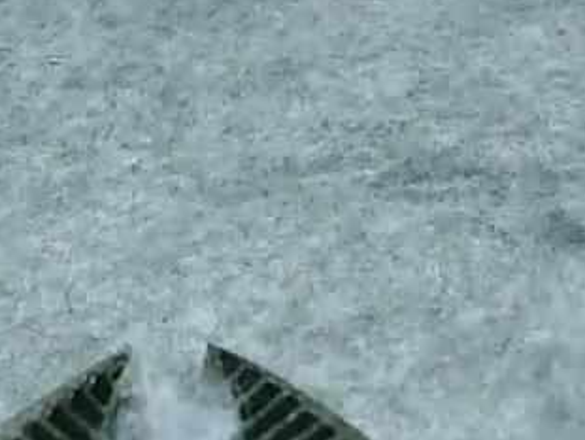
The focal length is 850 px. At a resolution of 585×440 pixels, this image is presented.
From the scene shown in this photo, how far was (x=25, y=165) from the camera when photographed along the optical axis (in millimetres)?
208

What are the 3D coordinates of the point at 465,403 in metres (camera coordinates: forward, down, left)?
(0.180, 0.038, -0.035)

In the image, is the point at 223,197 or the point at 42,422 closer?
the point at 42,422

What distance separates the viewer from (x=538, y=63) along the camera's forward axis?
22.7 cm

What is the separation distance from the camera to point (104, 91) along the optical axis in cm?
22.1

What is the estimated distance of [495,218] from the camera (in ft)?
0.666

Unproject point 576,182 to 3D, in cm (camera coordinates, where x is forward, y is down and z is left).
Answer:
(20.8, -0.9, -6.5)

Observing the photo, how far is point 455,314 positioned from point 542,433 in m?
0.029

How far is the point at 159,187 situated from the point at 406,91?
6.8cm

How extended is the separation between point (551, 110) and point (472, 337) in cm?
6.6

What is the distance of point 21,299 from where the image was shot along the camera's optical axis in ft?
0.619

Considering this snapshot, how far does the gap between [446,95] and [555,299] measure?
0.194ft

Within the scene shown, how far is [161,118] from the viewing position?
0.711 ft

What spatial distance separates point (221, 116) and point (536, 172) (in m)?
0.077

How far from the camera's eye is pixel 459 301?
7.56 inches

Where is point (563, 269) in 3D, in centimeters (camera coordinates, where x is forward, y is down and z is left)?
(19.7, 1.1, -5.9)

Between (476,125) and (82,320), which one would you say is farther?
(476,125)

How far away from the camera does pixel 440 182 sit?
20.8cm

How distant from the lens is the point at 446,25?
233 millimetres

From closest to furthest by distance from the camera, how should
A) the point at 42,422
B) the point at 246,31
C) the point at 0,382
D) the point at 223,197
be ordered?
the point at 42,422 < the point at 0,382 < the point at 223,197 < the point at 246,31

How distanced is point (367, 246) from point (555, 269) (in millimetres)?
41

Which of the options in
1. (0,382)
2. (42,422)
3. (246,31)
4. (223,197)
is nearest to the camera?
(42,422)

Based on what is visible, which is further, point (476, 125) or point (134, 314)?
point (476, 125)
